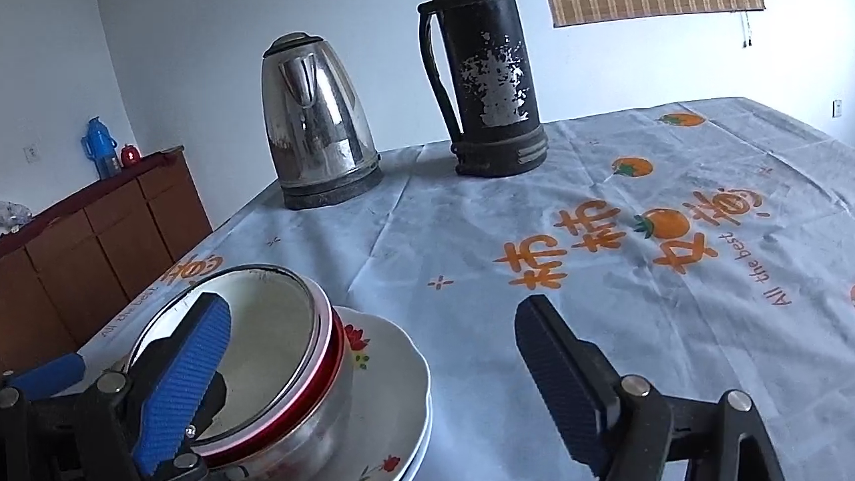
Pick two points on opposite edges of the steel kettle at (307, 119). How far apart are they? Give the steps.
Physical span: about 14.5 cm
Opposite edges: (267, 130), (360, 105)
Span in the image = sqrt((360 - 267)^2 + (130 - 105)^2) = 96 px
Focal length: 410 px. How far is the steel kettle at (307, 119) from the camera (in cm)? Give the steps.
Distance from the camera = focal length * physical span / span in the image = 410 * 14.5 / 96 = 61.9 cm
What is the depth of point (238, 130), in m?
2.206
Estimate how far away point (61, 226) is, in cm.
151.5
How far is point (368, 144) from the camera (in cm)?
62.8
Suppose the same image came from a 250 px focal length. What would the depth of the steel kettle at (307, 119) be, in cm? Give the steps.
Distance from the camera = focal length * physical span / span in the image = 250 * 14.5 / 96 = 37.8 cm
